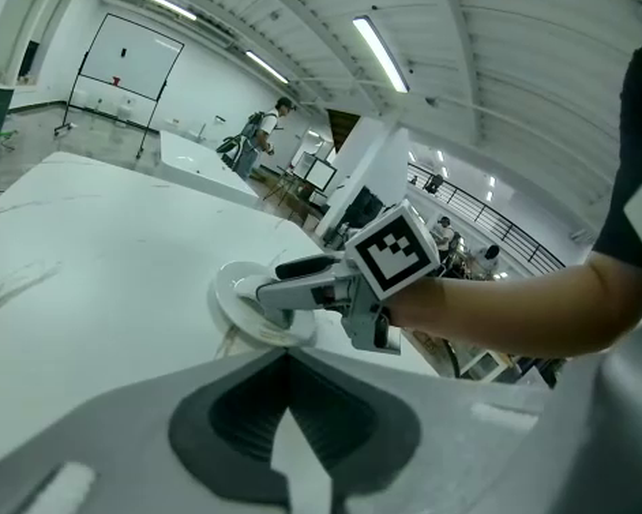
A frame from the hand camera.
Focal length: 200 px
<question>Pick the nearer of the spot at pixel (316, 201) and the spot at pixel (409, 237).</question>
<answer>the spot at pixel (409, 237)</answer>
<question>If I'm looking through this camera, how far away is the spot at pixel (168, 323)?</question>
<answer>16.2 centimetres</answer>
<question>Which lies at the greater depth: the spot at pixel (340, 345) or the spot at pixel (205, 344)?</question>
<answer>the spot at pixel (340, 345)</answer>
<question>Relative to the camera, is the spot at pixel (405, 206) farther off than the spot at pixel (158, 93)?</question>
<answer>no</answer>
